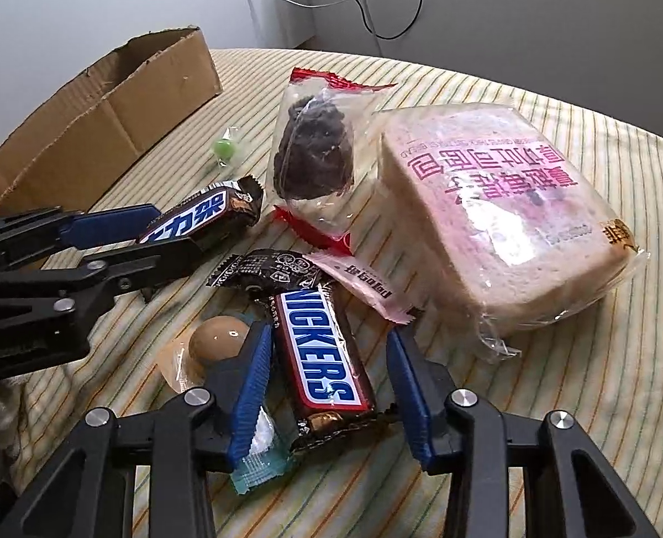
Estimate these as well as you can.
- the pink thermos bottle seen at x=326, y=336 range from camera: not in view
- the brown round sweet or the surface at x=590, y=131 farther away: the surface at x=590, y=131
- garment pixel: no garment visible
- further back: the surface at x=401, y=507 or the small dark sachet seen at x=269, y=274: the small dark sachet seen at x=269, y=274
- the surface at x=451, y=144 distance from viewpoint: 13 cm
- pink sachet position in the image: x=368, y=285
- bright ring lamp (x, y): no bright ring lamp in this image
